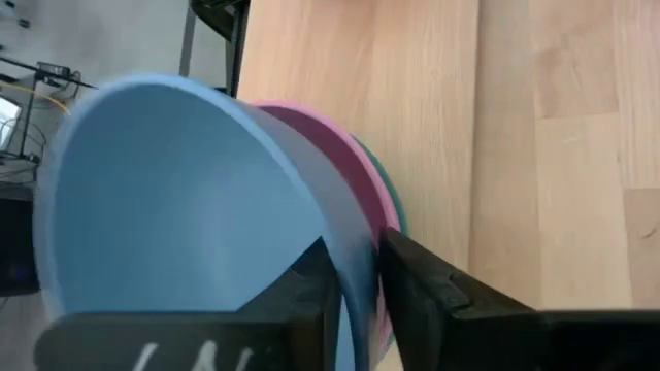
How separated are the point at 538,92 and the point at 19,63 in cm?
312.8

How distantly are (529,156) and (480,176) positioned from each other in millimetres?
34

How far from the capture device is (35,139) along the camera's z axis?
2.02 meters

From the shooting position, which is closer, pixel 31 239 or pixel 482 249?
pixel 482 249

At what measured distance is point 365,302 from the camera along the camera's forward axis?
84mm

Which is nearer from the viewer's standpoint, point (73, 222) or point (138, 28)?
point (73, 222)

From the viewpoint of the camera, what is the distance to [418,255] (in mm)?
84

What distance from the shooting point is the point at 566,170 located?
0.22 meters

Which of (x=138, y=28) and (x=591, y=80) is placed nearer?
(x=591, y=80)

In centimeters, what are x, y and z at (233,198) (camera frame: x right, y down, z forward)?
(-4.4, 0.4, 14.9)

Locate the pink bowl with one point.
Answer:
(345, 155)

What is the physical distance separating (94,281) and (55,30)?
119.58 inches

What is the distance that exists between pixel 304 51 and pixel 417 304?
0.815ft

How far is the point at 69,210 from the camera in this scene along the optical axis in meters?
0.13

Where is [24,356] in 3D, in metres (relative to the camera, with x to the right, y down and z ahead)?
(-1.675, 0.909, 1.800)

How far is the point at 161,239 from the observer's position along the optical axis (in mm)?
149

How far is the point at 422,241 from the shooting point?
8.28 inches

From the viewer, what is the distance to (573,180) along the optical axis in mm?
214
